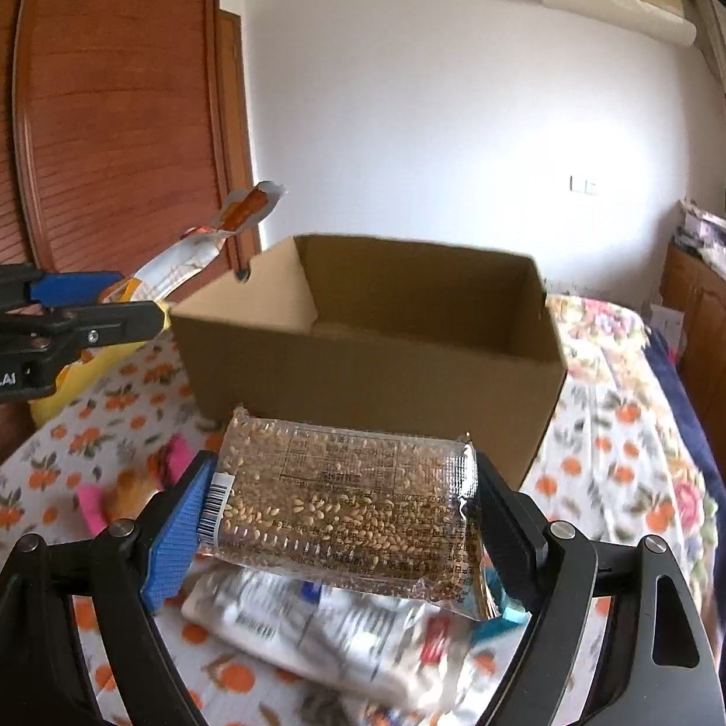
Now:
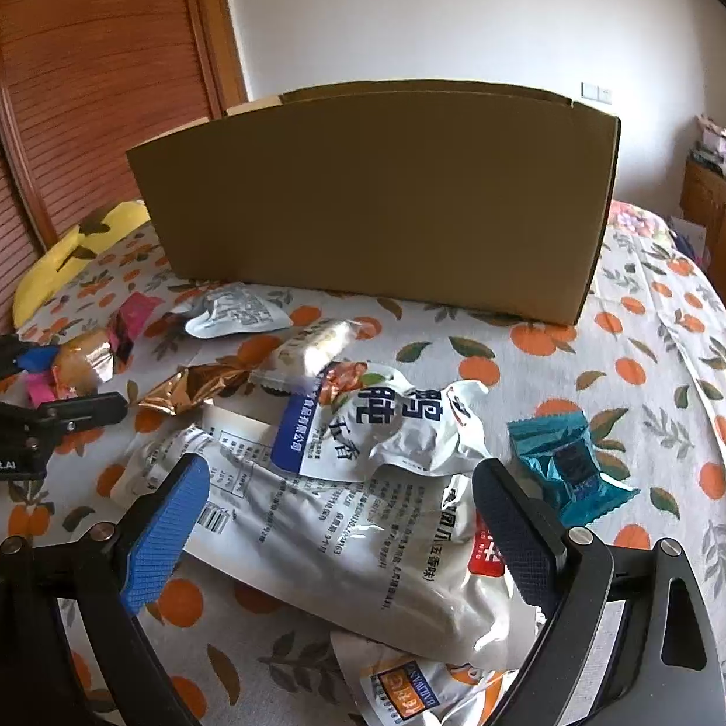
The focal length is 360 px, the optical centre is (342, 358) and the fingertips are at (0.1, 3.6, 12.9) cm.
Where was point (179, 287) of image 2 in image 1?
[206, 428]
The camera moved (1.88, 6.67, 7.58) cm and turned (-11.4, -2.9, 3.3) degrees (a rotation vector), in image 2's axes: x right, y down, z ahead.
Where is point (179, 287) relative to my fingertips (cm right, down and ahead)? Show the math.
Match in image 1: (206, 428)
Lens distortion: too large to triangulate
Estimated depth ~ 27.1 cm
Right of the camera ~ -13.4 cm
Down from the camera ~ -5.9 cm
From the fingertips = (right, down, depth) - fingertips = (-13.4, -5.9, 27.1) - (0.1, 3.6, 12.9) = (-13.5, -9.5, 14.2) cm
Between the fingers? no
